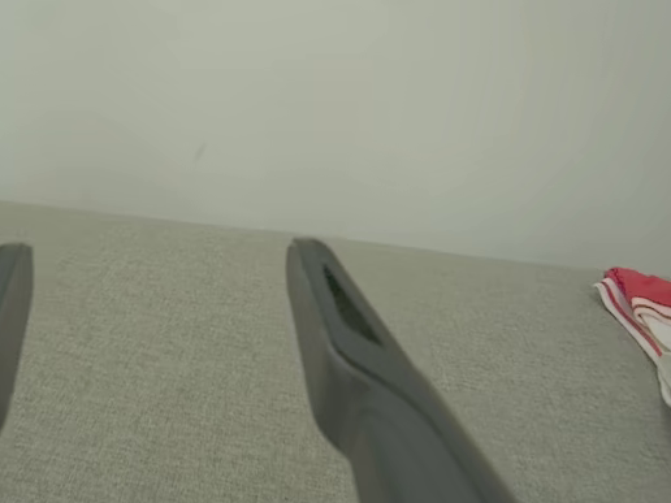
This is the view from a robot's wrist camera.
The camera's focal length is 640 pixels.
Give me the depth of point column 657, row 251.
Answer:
About 26.0 inches.
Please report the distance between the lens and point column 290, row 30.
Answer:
About 22.5 inches.
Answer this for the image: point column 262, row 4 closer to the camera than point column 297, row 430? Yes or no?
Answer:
No.
